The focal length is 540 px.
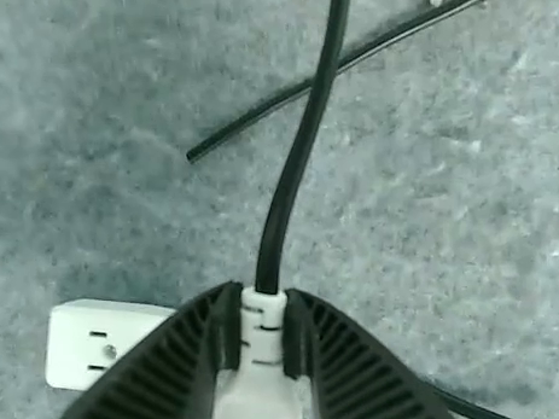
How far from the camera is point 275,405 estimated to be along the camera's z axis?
0.12m

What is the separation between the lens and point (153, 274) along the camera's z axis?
0.21 metres

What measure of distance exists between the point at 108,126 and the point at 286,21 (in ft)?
0.26

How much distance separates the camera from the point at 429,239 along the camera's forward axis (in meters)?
0.19

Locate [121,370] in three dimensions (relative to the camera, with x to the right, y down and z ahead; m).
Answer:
(-0.027, 0.028, 0.096)

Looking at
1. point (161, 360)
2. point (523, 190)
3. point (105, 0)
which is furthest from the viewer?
point (105, 0)

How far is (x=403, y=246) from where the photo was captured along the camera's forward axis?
193 millimetres

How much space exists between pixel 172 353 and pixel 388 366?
0.04m

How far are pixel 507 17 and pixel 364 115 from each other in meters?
0.06

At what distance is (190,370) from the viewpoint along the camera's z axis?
10.0 cm

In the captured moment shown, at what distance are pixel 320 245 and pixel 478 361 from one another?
68 millimetres

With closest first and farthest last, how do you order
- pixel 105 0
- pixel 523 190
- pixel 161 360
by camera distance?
pixel 161 360 → pixel 523 190 → pixel 105 0

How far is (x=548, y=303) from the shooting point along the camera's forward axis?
0.18 meters

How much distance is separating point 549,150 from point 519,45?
0.126 ft

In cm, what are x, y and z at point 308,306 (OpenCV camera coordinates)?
(0.7, 2.2, 12.4)

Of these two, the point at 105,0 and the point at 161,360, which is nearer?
the point at 161,360

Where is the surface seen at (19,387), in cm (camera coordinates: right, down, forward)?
(-10.2, 7.0, 22.1)

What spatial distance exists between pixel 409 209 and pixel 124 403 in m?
0.13

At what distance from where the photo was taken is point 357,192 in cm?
19.6

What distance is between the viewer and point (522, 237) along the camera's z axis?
0.18m

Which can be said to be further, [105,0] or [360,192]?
[105,0]

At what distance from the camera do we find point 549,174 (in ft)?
0.60
